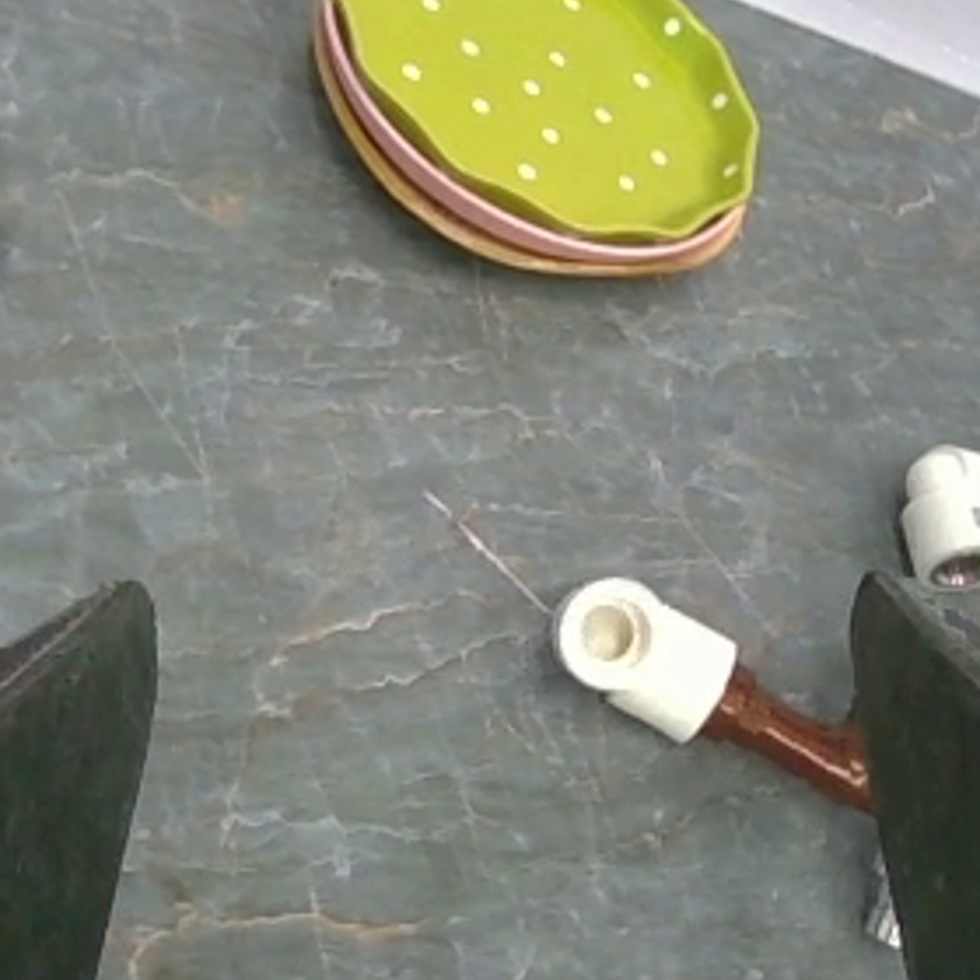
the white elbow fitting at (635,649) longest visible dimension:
2.3 in.
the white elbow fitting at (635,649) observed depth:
17.6 in.
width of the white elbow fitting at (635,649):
1.4 in.
